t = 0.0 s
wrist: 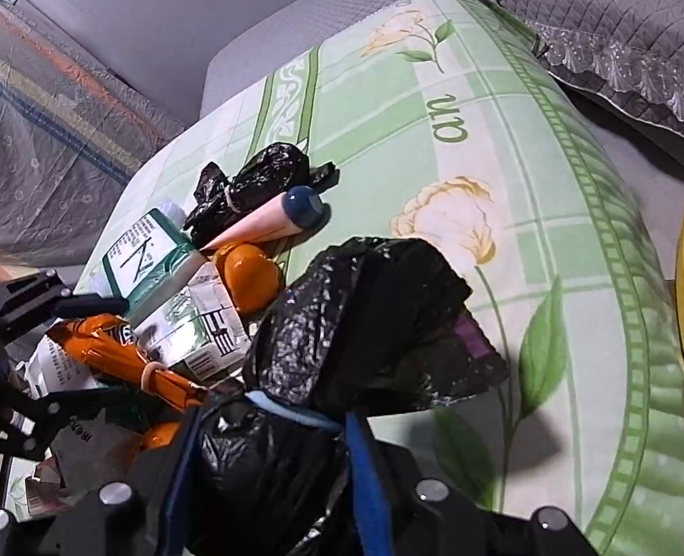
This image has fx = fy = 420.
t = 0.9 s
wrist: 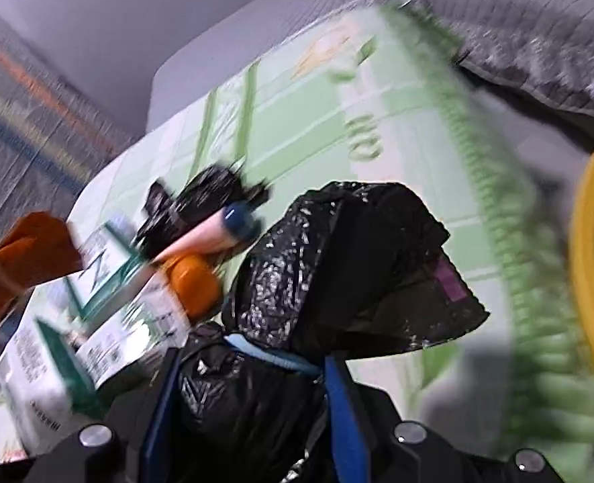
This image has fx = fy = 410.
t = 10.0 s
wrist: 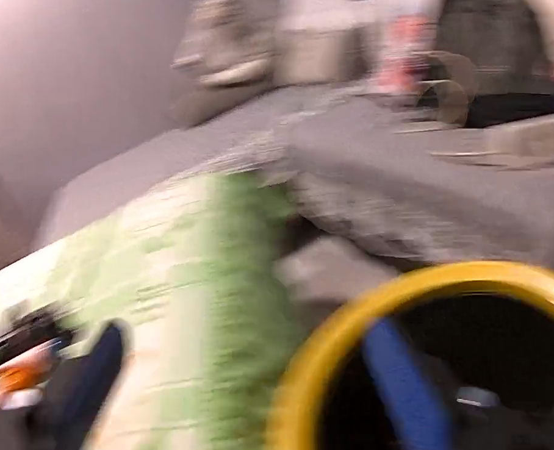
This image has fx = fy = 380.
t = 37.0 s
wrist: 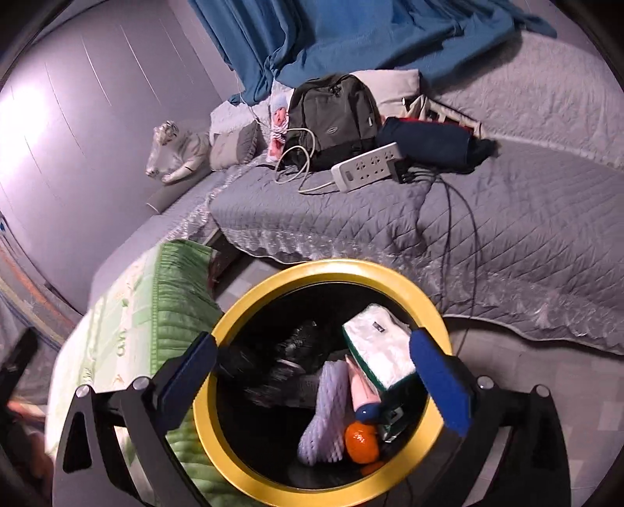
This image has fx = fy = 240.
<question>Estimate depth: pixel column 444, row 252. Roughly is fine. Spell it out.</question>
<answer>forty-seven centimetres</answer>
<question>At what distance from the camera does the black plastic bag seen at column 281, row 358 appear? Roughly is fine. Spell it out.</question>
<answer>twenty-nine centimetres</answer>
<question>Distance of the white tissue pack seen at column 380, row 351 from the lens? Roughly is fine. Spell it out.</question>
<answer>twenty-one centimetres</answer>
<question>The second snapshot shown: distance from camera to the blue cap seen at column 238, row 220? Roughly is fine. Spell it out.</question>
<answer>thirty-four centimetres</answer>
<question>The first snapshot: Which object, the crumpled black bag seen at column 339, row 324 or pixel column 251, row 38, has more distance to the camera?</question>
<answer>pixel column 251, row 38</answer>
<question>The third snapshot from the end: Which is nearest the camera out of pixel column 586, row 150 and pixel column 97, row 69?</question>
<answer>pixel column 586, row 150</answer>
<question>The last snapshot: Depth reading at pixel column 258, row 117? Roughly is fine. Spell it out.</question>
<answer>one hundred twenty-nine centimetres</answer>
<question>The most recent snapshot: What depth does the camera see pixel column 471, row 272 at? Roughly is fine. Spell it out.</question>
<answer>forty-four centimetres</answer>
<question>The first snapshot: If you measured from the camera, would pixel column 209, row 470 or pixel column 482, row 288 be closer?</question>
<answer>pixel column 209, row 470</answer>
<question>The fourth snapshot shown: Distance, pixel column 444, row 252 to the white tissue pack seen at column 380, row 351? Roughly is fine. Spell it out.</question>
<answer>thirty-six centimetres</answer>
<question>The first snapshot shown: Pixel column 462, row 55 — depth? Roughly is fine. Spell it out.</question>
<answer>thirty-three centimetres</answer>
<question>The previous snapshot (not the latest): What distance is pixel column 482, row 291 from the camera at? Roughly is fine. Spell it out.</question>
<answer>thirty centimetres</answer>
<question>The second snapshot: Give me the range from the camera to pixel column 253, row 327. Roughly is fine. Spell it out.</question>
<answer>eleven centimetres</answer>
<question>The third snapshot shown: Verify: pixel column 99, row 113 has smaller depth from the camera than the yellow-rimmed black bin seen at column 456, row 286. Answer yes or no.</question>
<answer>no</answer>
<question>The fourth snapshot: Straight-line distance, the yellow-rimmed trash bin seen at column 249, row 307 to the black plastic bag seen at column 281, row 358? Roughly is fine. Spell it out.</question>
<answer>eight centimetres</answer>
